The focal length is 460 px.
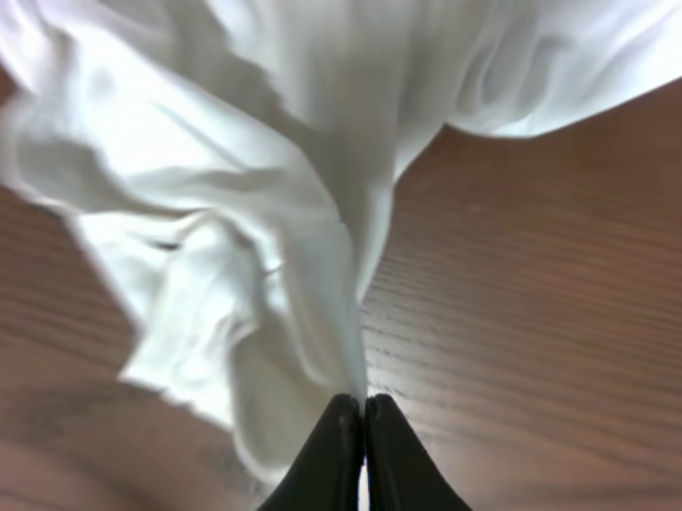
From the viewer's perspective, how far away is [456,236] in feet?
0.58

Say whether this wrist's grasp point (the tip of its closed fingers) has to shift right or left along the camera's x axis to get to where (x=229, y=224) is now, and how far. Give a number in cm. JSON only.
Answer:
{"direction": "left", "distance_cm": 4.5}

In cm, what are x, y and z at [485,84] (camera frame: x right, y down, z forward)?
(5.0, -6.0, 15.8)

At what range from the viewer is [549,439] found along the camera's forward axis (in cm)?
19.5

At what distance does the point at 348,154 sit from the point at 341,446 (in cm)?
11.7

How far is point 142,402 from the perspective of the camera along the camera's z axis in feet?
0.66

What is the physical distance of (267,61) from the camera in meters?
0.16

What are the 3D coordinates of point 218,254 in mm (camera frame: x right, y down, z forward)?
(-46, 0, 177)

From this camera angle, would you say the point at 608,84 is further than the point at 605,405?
No

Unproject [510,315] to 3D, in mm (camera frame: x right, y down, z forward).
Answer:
(68, 24, 182)

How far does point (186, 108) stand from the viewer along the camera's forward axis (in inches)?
6.47

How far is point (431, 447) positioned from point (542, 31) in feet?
0.55

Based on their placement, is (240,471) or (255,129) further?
(240,471)

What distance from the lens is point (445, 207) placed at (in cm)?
17.3

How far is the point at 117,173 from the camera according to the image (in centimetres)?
17.4

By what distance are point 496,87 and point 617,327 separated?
0.353 ft

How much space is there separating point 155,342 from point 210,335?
0.02m

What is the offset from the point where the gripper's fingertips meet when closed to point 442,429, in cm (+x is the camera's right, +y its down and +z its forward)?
(4.0, 4.1, 10.2)

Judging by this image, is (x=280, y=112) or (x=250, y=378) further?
(x=250, y=378)

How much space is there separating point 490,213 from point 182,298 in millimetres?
124

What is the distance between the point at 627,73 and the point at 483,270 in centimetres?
8.6

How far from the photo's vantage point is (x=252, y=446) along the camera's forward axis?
0.20 meters

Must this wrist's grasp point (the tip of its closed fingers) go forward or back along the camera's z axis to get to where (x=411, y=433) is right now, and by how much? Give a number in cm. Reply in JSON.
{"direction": "back", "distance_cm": 2.2}

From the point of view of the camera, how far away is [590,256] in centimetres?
17.4

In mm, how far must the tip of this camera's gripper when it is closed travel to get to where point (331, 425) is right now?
20
